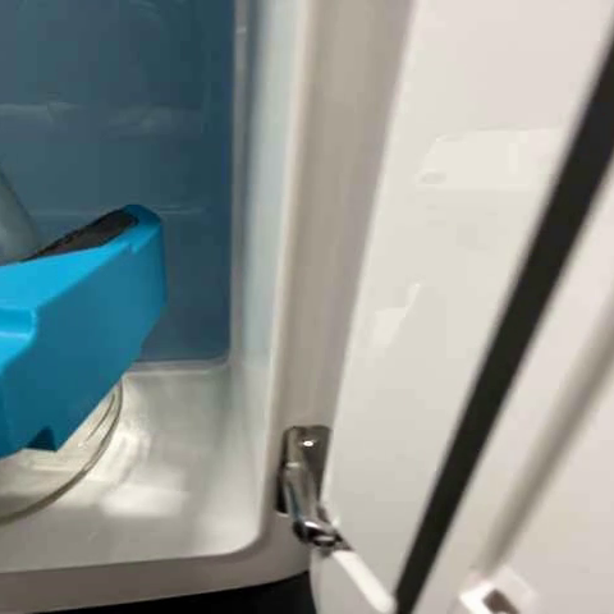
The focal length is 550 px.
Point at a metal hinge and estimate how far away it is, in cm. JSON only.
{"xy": [301, 466], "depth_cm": 14.4}
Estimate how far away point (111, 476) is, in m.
0.184
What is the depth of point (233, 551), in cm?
16.4
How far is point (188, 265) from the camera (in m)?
0.288
